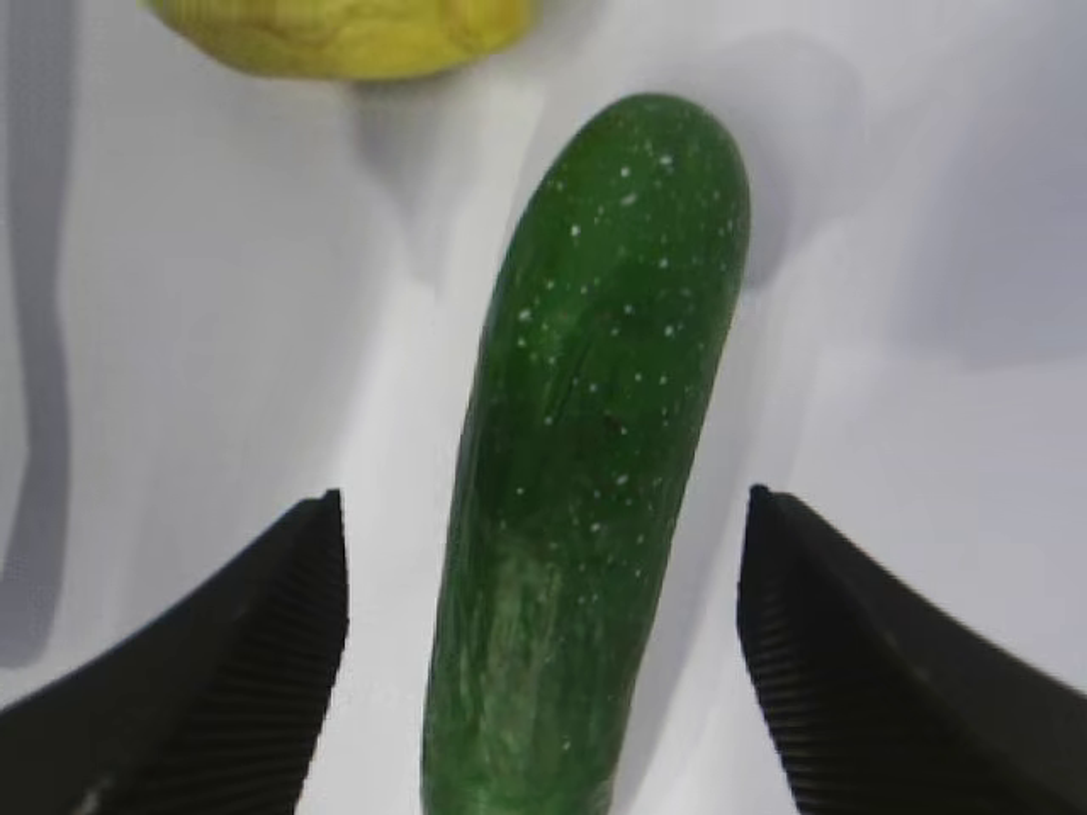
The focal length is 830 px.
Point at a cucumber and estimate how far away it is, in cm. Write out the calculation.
Pixel: (595, 460)
Opposite edges: (462, 432), (685, 490)
Apparent size = √((685 − 462)² + (490 − 432)²) = 230 px
Actual size ≈ 4.2 cm
Distance from the camera = focal length × actual size / apparent size = 830 × 4.2 / 230 = 15.2 cm
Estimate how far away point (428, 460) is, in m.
0.19
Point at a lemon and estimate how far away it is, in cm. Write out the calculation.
Pixel: (342, 34)
Opposite edges: (189, 40), (515, 40)
Apparent size = 515 − 189 = 326 px
Actual size ≈ 5.5 cm
Distance from the camera = focal length × actual size / apparent size = 830 × 5.5 / 326 = 14.0 cm
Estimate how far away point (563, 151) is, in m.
0.15
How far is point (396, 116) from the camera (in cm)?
17.3
